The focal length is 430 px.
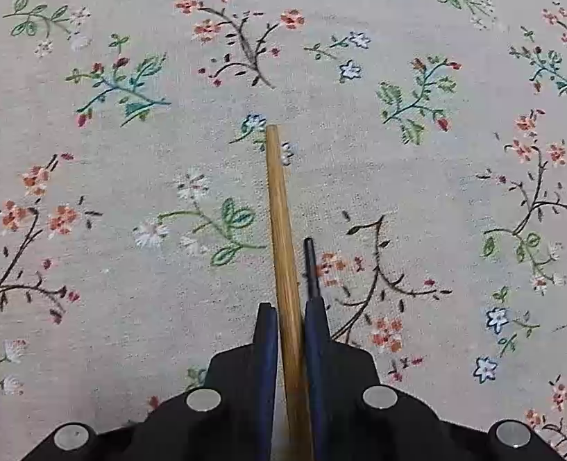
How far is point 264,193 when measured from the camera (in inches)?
5.49

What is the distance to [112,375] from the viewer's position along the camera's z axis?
4.60 inches

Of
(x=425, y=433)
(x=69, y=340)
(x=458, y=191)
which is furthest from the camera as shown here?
(x=458, y=191)

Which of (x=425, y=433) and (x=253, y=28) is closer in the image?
(x=425, y=433)

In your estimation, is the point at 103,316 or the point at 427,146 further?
the point at 427,146

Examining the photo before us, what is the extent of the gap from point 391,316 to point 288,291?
34 millimetres

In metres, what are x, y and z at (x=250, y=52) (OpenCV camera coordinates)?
(-0.013, -0.068, 0.154)

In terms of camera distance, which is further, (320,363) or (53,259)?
(53,259)

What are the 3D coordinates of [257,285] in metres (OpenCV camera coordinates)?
(-0.008, 0.017, 0.130)

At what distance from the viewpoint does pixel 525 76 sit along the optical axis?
17.2cm

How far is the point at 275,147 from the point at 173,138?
0.035m

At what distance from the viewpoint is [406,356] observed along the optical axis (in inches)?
5.07

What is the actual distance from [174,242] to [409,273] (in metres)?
0.076

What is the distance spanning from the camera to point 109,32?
0.489 ft

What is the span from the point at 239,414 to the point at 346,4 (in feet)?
0.544

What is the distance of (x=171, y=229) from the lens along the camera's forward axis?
5.19 inches

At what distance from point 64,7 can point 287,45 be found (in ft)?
0.329

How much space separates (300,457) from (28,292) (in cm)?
9.9

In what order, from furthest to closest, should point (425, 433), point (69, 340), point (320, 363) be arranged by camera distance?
point (69, 340) → point (320, 363) → point (425, 433)

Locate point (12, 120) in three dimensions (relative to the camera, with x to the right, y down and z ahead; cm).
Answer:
(-10.2, -4.0, 13.4)

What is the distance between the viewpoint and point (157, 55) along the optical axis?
0.488ft

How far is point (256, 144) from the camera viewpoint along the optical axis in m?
0.144

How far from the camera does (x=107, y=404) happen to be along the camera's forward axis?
0.374 ft
